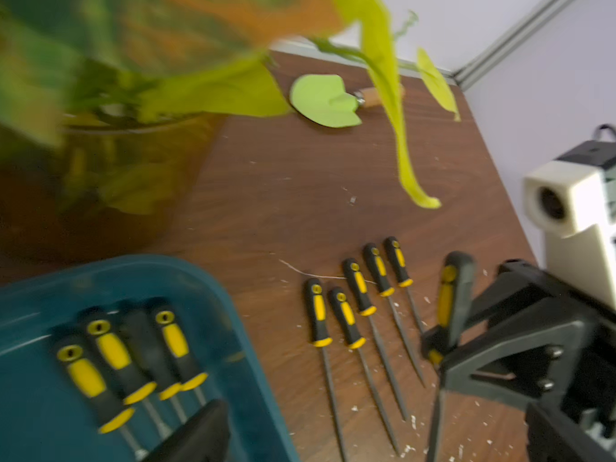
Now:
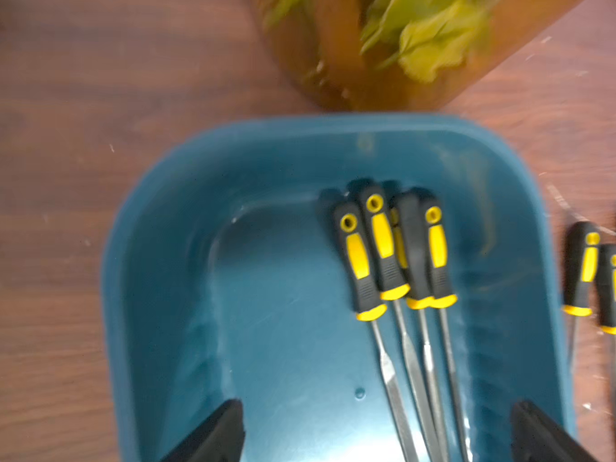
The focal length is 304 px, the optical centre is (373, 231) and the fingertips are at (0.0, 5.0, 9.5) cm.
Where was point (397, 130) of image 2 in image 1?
[99, 272]
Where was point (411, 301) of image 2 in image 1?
[160, 394]
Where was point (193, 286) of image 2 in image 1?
out of view
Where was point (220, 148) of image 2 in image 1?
out of view
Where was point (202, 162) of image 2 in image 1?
out of view
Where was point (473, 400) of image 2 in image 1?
[245, 451]
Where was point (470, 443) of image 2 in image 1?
out of view
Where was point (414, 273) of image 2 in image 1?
[155, 371]
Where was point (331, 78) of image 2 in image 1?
[34, 235]
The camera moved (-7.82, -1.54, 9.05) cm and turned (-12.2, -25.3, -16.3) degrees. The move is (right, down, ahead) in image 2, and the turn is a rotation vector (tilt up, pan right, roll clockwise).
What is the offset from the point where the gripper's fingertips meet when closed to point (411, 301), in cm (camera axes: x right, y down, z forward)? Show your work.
Same point in image 1: (160, 394)
Lens distortion: small
Corrected for the turn = (160, 394) rotated by (12.2, 25.3, 16.3) degrees = (308, 264)
Parallax in x = 308 - 411 = -103 px
Pixels from centre = 308 - 373 = -65 px
Depth = (focal length · move right - pixels from centre · move ahead) / parallax = (304 · (-7.82) - (-65) · 9.05) / (-103) = (-2377.28 - (-588.25)) / (-103) = -1789.03 / (-103) = 17.4 cm
Right of the camera ≈ 2.2 cm
Down from the camera ≈ 3.7 cm
From the fingertips = (right, down, depth) - fingertips = (2.2, 3.7, 17.4) - (0.0, 5.0, 9.5) = (2.2, -1.3, 7.9) cm
Between the fingers? no
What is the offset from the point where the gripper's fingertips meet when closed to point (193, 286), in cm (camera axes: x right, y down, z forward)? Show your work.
Same point in image 1: out of view, so can't triangulate
Depth ≈ 14.3 cm
Right of the camera ≈ -8.5 cm
Down from the camera ≈ 2.4 cm
From the fingertips = (right, down, depth) - fingertips = (-8.5, 2.4, 14.3) - (0.0, 5.0, 9.5) = (-8.5, -2.6, 4.8) cm
Between the fingers? no
